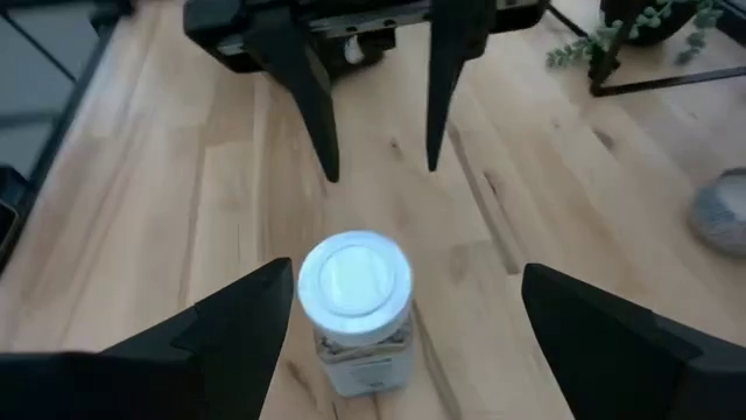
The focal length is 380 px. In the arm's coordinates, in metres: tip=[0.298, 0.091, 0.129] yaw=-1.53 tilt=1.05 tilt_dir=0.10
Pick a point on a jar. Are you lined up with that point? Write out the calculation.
Jar: at (354, 306)
Going straight down, the gripper lands at: (418, 398)
Gap right in the picture ~ -0.022 m
Gap up in the picture ~ 0.007 m
Picture right, in the arm's axes = (cos(yaw), sin(yaw)) = (cos(-1.53), sin(-1.53)) = (0.041, -0.999)
Picture up, in the arm's axes = (-sin(yaw), cos(yaw)) = (0.999, 0.041)
Move = gap right * picture right + gap up * picture up = -0.022 * (0.041, -0.999) + 0.007 * (0.999, 0.041) = (0.006, 0.022) m
Goal = tip + move = (0.298, 0.091) + (0.006, 0.022) = (0.304, 0.113) m
Length of the move = sqrt(0.006**2 + 0.022**2) = 0.023 m
Lined up (within 0.02 m)? 0.023 >= 0.02, so no
